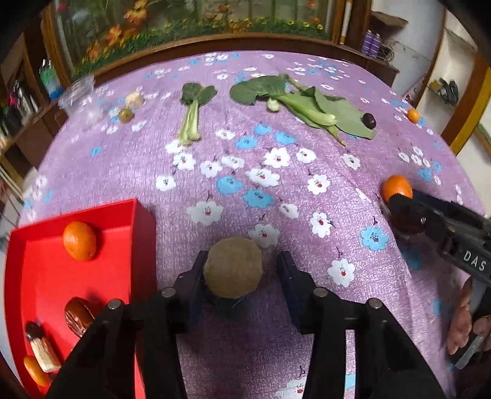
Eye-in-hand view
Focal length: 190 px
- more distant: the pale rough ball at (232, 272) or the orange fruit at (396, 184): The orange fruit.
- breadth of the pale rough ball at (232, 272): 3.1cm.
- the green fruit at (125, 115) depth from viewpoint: 20.8cm.
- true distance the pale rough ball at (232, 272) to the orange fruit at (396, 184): 16.0cm.
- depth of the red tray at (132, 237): 9.6cm.
